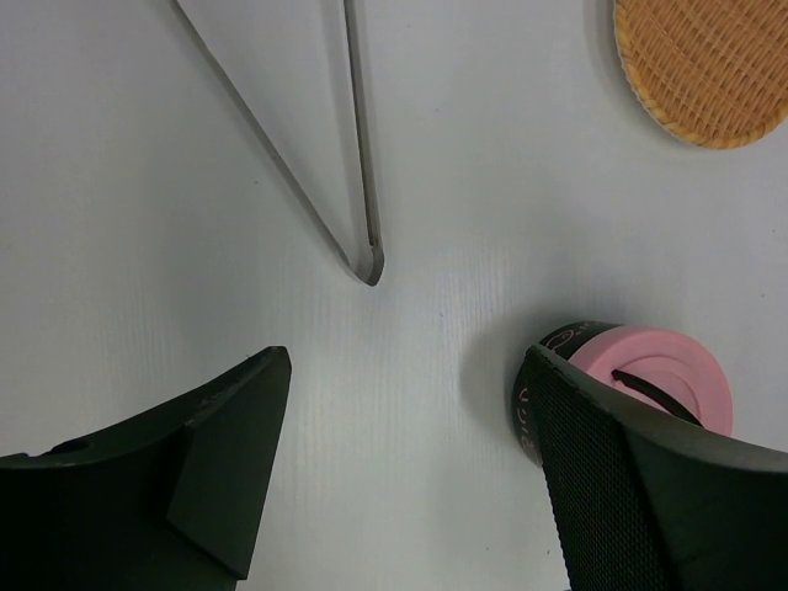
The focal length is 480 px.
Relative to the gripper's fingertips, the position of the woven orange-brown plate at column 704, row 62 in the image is higher.
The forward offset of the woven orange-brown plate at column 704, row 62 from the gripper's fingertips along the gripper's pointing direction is 28.1 centimeters.
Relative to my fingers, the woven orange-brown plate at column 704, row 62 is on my right.
